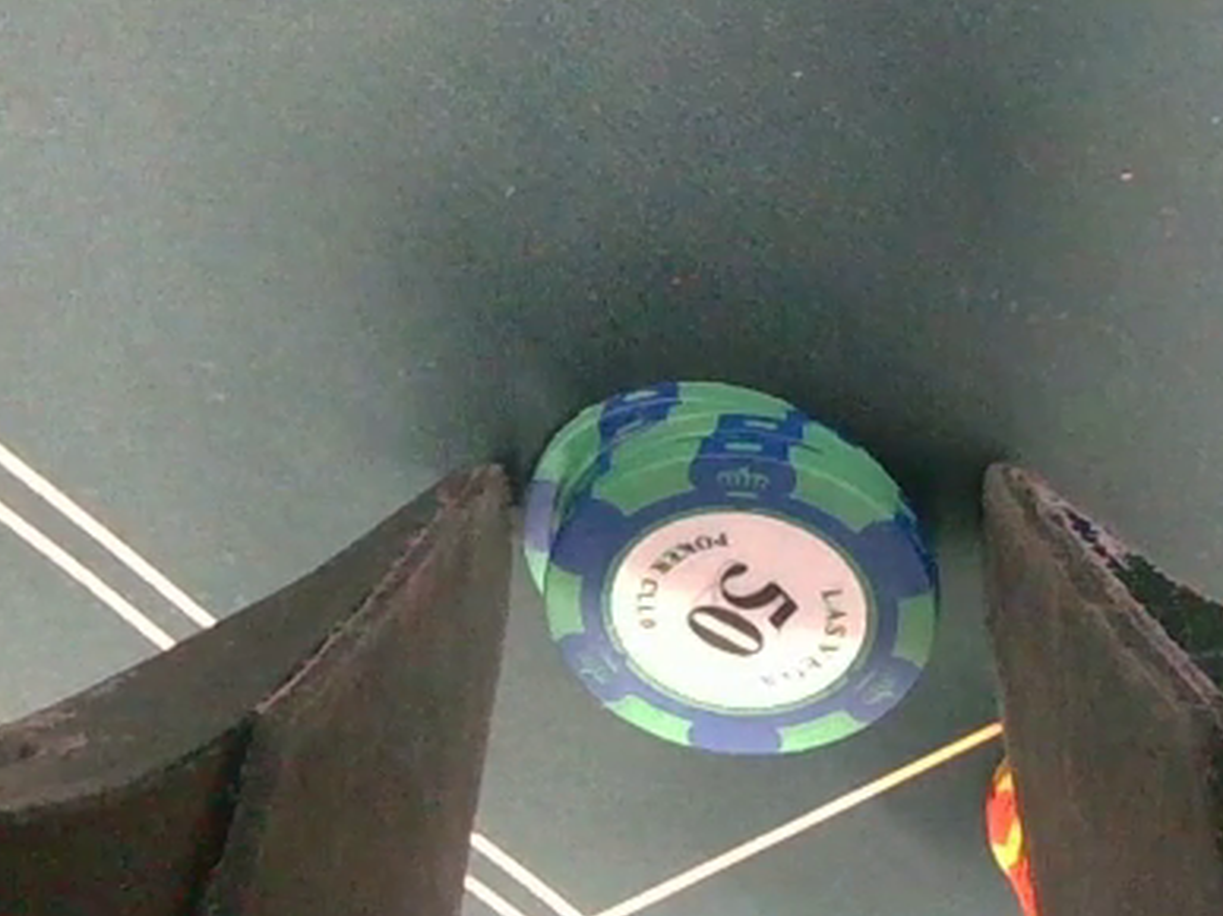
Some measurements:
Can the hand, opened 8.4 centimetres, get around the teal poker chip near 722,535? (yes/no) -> Yes
